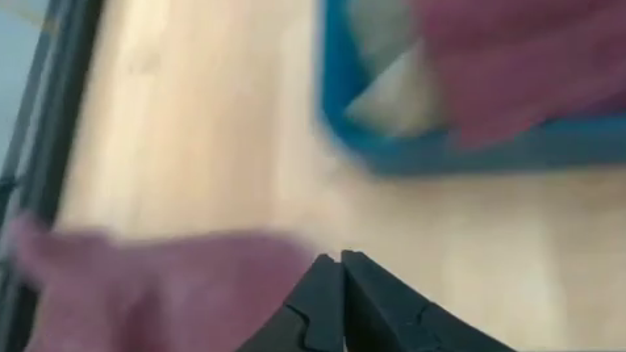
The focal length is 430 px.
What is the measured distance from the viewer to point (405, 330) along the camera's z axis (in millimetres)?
64

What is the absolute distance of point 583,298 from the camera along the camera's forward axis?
19.3 cm

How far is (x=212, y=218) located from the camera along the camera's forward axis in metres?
0.254

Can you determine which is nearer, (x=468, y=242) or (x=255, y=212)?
(x=468, y=242)

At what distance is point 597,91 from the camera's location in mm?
138

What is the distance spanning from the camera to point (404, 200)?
0.229 meters

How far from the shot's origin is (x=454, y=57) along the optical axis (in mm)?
145

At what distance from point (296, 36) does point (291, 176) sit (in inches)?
3.96

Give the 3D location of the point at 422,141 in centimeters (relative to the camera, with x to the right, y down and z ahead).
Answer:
(4.2, -1.3, 16.8)

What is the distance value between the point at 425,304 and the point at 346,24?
0.161 metres

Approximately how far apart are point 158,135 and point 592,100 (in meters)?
0.243

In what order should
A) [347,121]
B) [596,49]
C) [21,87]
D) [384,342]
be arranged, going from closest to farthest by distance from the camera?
1. [384,342]
2. [596,49]
3. [347,121]
4. [21,87]

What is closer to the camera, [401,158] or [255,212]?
[401,158]

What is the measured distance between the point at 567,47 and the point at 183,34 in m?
0.259

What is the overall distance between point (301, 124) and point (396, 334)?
20.6 centimetres

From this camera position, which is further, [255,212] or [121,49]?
[121,49]

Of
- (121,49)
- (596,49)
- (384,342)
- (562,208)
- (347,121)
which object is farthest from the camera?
(121,49)

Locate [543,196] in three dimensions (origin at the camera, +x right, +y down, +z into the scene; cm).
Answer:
(11.3, 1.0, 21.2)

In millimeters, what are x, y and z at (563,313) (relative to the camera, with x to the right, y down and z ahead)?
(113, 62, 193)

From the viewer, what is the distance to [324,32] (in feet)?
0.635

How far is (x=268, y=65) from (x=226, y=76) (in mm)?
30

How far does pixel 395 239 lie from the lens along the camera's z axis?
223mm

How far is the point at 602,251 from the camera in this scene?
0.198 meters
